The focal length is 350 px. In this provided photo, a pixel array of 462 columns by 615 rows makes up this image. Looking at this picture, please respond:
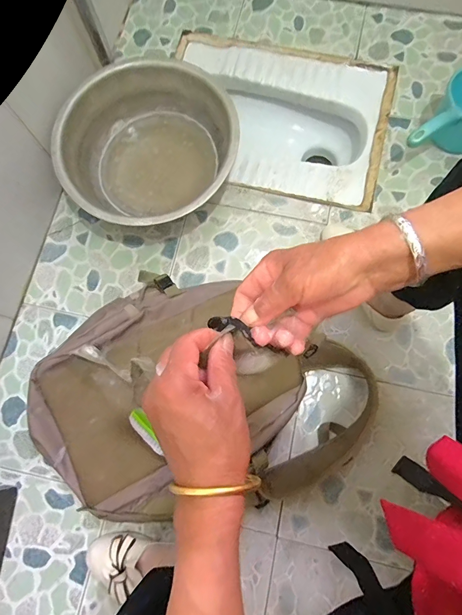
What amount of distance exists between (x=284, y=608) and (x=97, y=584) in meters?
0.315

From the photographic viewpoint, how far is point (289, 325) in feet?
0.971

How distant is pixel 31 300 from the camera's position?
714mm

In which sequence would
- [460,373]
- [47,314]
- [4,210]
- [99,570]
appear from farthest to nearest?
1. [47,314]
2. [4,210]
3. [99,570]
4. [460,373]

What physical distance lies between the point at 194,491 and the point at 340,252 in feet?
0.614

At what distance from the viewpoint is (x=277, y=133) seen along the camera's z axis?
0.948 m

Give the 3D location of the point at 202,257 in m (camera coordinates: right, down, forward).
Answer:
(-0.060, -0.105, 0.736)

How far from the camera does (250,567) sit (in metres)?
0.589

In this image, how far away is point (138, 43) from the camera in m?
0.887

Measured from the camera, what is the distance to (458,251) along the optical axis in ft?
0.810

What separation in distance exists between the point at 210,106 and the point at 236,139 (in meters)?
0.165

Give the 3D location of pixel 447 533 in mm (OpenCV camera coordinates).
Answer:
(139, 145, 225)

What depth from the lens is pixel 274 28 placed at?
2.831 ft

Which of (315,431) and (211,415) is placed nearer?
(211,415)

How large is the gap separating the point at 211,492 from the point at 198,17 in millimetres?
1083

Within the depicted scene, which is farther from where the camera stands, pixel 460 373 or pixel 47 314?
pixel 47 314

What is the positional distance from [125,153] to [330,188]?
46.2 centimetres

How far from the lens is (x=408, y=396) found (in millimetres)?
660

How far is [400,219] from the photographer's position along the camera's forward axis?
25.1 cm

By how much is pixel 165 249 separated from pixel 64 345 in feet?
0.904

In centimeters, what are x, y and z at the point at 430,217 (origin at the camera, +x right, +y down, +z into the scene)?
(13.8, -6.3, 24.4)

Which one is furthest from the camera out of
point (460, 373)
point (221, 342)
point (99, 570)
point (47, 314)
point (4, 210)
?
point (47, 314)

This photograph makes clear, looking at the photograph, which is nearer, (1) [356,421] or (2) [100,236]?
(1) [356,421]
